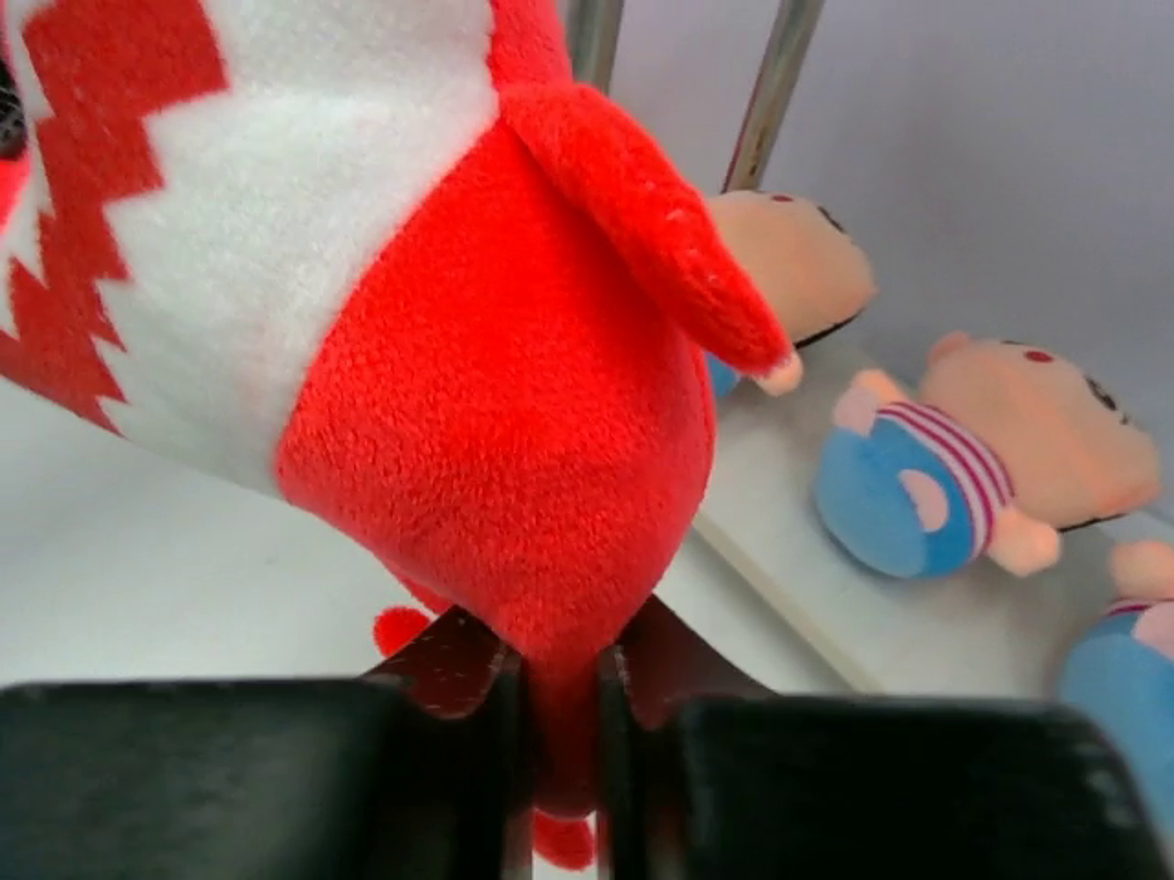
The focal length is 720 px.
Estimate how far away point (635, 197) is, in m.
0.075
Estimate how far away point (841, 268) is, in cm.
41.5
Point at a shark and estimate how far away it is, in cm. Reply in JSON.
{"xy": [498, 404], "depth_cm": 8.5}
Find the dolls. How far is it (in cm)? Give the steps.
Pixel: (952, 468)
Endpoints: (821, 458), (1155, 451)
Size in pixels = √((1155 − 821)² + (458 − 451)²) = 334 px
True size ≈ 15.9 cm
Depth = focal length × true size / size in pixels = 720 × 15.9 / 334 = 34.3 cm
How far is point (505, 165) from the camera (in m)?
0.083
